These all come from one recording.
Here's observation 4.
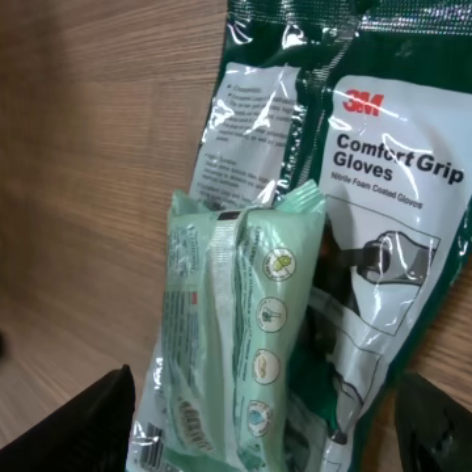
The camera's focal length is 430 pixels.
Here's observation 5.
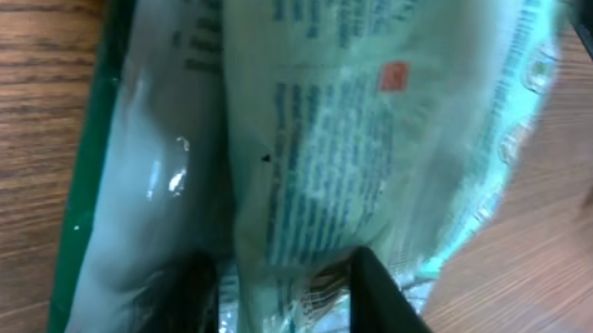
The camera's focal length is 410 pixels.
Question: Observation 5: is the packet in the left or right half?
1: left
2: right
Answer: 1

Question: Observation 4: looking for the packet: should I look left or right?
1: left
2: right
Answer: 2

